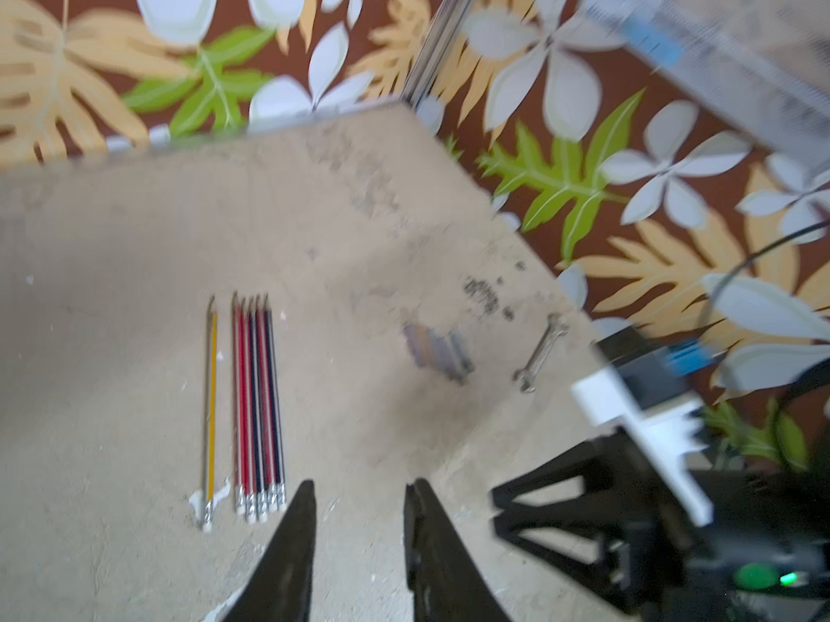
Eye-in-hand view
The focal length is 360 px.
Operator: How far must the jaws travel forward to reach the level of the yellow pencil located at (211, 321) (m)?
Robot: Approximately 0.234 m.
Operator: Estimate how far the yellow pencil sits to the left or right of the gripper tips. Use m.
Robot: Left 0.144 m.
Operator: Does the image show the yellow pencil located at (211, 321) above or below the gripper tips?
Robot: Above.
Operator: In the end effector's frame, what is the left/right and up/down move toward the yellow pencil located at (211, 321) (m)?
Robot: Left 0.144 m and down 0.084 m.
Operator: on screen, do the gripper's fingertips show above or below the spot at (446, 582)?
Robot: Above.
